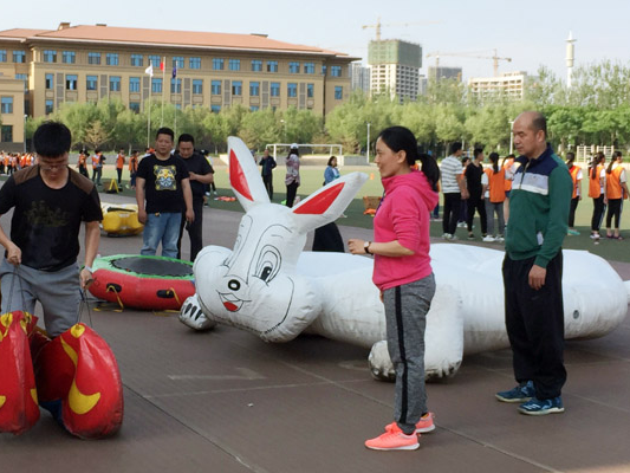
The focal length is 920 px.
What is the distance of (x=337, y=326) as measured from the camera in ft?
23.9

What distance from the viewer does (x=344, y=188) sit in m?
6.63

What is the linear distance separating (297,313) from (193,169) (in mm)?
5435

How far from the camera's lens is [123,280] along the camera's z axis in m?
9.90

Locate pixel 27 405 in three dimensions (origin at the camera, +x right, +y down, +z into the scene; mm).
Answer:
(-1620, 951, 5260)

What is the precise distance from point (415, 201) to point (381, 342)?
2026 mm

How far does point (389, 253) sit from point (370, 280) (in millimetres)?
2121

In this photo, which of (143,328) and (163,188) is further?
(163,188)

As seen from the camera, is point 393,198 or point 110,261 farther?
point 110,261

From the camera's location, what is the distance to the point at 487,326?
23.7 feet

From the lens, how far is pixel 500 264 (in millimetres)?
8229

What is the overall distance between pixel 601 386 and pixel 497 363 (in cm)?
99

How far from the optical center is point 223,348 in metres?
8.12

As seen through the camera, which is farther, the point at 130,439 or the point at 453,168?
the point at 453,168

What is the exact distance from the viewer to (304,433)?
5633 millimetres

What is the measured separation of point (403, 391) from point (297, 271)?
257cm

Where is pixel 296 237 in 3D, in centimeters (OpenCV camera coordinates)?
(-15, 0, 725)

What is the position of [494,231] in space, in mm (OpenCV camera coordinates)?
(3839, -114, 19632)

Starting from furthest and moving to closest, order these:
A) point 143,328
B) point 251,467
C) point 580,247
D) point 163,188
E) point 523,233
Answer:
point 580,247 → point 163,188 → point 143,328 → point 523,233 → point 251,467

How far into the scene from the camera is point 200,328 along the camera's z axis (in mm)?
8691

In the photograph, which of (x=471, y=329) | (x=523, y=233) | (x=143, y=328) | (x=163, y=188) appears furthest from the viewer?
(x=163, y=188)

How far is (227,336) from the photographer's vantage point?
8652 millimetres

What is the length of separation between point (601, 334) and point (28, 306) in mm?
4692
